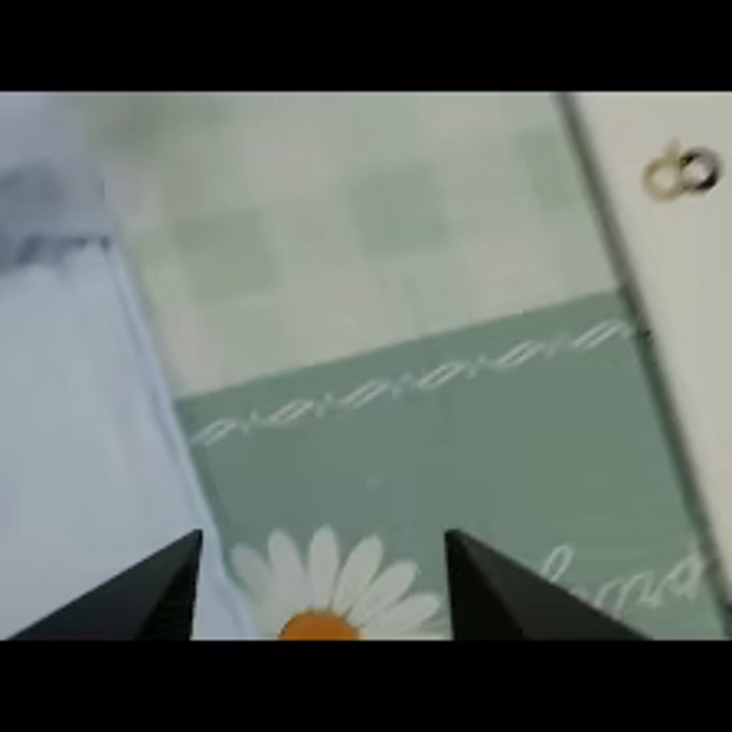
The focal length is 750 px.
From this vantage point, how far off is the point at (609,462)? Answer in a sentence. Along the camera's viewing axis, the point at (609,462) is 34.7 centimetres out.
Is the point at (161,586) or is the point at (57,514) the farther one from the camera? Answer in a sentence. Of the point at (161,586) and the point at (57,514), the more remote from the camera is the point at (57,514).
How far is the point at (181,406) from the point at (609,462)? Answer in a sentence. The real-world distance between the point at (181,406) and the point at (609,462) is approximately 20.0 centimetres.
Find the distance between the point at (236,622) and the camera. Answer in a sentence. The depth of the point at (236,622) is 34.9 centimetres.
